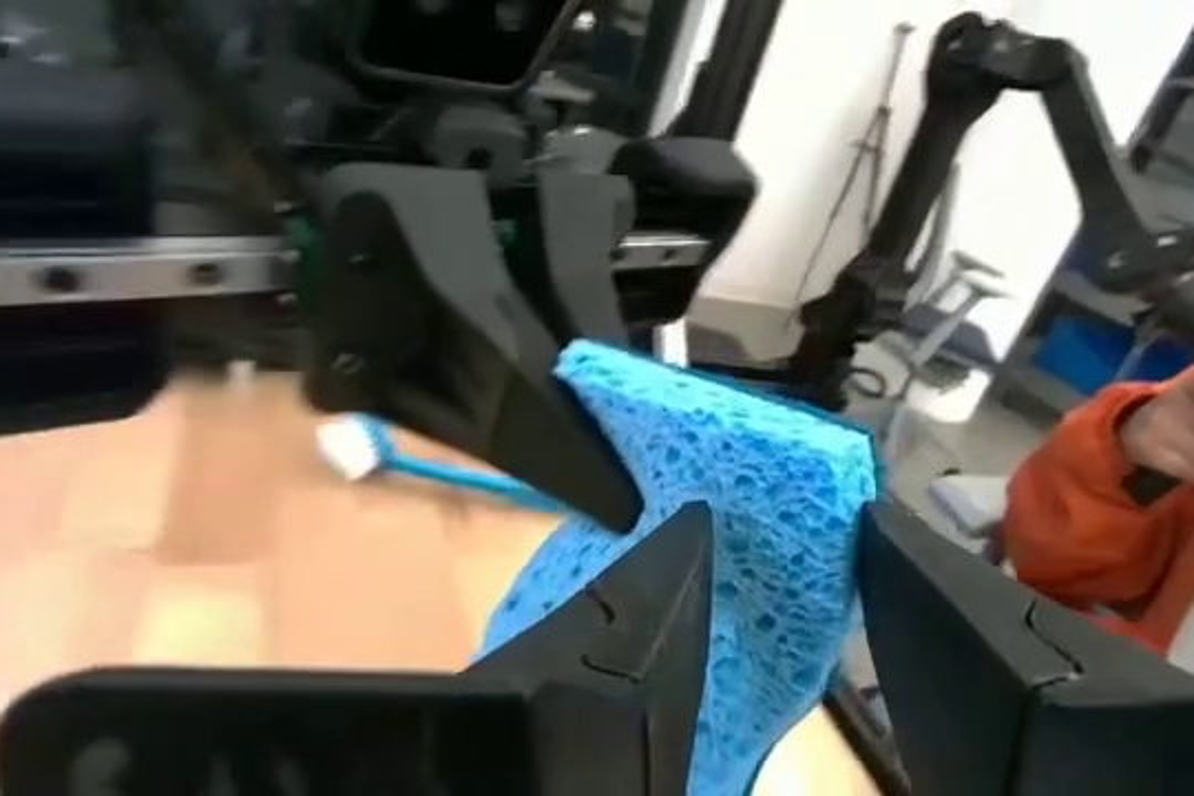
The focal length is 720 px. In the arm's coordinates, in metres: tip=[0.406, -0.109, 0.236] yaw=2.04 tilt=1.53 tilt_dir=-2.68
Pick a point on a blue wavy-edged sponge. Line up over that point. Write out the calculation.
Blue wavy-edged sponge: at (721, 445)
Going straight down, the gripper lands at: (771, 531)
Error right in the picture ≈ -0.010 m
Error up in the picture ≈ 0.011 m
Picture right, in the arm's axes = (cos(yaw), sin(yaw)) = (cos(2.04), sin(2.04)) = (-0.452, 0.892)
Picture up, in the arm's axes = (-sin(yaw), cos(yaw)) = (-0.892, -0.452)
Move = error right · picture right + error up · picture up = -0.010 · (-0.452, 0.892) + 0.011 · (-0.892, -0.452) = (-0.005, -0.014) m
Target = tip + move = (0.406, -0.109) + (-0.005, -0.014) = (0.401, -0.123) m
Length of the move = √((-0.005)² + (-0.014)²) = 0.015 m
Lined up to begin with (within 0.02 m)? 0.015 < 0.02, so yes
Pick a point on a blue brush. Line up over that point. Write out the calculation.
Blue brush: at (352, 441)
Going straight down, the gripper lands at: (771, 531)
Error right in the picture ≈ -0.182 m
Error up in the picture ≈ 0.321 m
Picture right, in the arm's axes = (cos(yaw), sin(yaw)) = (cos(2.04), sin(2.04)) = (-0.452, 0.892)
Picture up, in the arm's axes = (-sin(yaw), cos(yaw)) = (-0.892, -0.452)
Move = error right · picture right + error up · picture up = -0.182 · (-0.452, 0.892) + 0.321 · (-0.892, -0.452) = (-0.204, -0.307) m
Target = tip + move = (0.406, -0.109) + (-0.204, -0.307) = (0.202, -0.416) m
Length of the move = √((-0.204)² + (-0.307)²) = 0.369 m
Lined up to begin with (within 0.02 m)? 0.369 ≥ 0.02, so no
